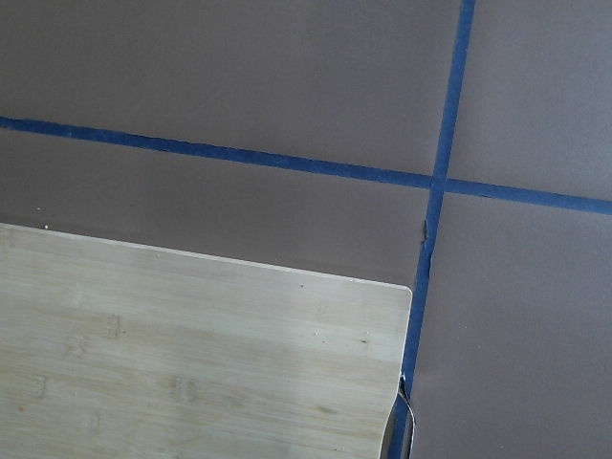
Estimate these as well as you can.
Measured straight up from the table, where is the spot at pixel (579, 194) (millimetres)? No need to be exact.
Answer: Approximately 0 millimeters
